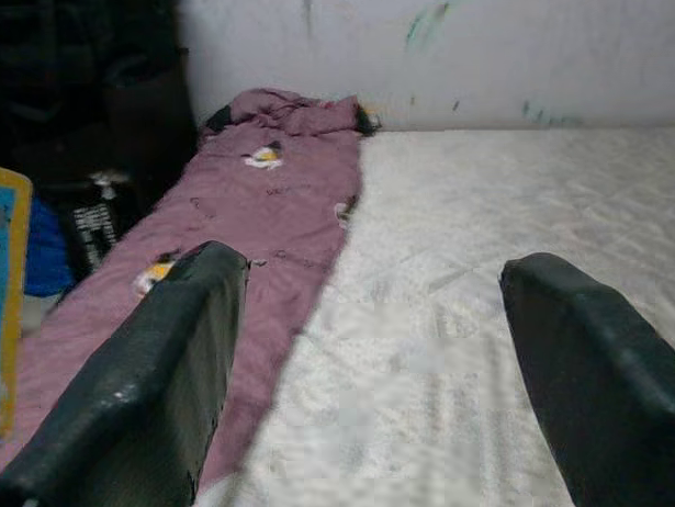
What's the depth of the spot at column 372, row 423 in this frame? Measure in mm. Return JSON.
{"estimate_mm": 496}

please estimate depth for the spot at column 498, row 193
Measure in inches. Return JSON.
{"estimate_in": 35.7}

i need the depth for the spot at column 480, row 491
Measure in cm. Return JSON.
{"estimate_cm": 42.4}

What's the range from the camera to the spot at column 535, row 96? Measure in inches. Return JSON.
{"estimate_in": 46.1}

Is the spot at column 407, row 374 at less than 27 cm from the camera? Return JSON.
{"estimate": false}

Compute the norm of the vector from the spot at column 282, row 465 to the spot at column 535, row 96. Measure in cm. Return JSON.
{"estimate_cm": 111.6}

